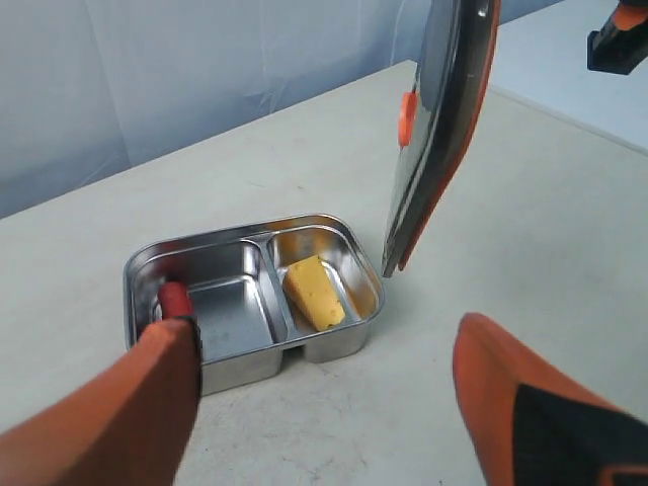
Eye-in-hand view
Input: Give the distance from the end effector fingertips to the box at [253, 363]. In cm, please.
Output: Around 30 cm, I'd say.
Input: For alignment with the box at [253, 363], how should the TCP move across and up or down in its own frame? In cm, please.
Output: It's 6 cm left and 18 cm down.
